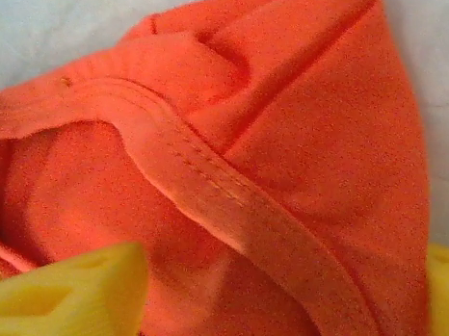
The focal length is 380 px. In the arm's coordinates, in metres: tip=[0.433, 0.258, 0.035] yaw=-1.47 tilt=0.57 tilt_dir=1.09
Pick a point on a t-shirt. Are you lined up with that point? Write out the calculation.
T-shirt: at (276, 107)
Going straight down, the gripper lands at: (267, 260)
Error right in the picture ≈ 0.005 m
Error up in the picture ≈ 0.039 m
Picture right, in the arm's axes = (cos(yaw), sin(yaw)) = (cos(-1.47), sin(-1.47)) = (0.101, -0.995)
Picture up, in the arm's axes = (-sin(yaw), cos(yaw)) = (0.995, 0.101)
Move = error right × picture right + error up × picture up = 0.005 × (0.101, -0.995) + 0.039 × (0.995, 0.101) = (0.039, -0.001) m
Target = tip + move = (0.433, 0.258) + (0.039, -0.001) = (0.472, 0.257) m
Length of the move = √(0.039² + (-0.001)²) = 0.039 m
Lined up (within 0.02 m)? 0.039 ≥ 0.02, so no
